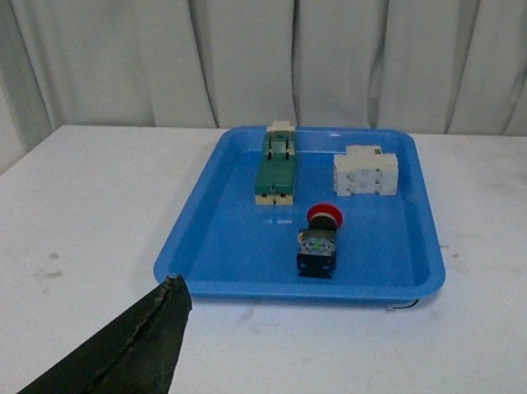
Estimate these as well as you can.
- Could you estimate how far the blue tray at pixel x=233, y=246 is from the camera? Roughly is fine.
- Its depth is about 20 in.
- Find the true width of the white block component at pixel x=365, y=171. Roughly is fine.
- 3 in
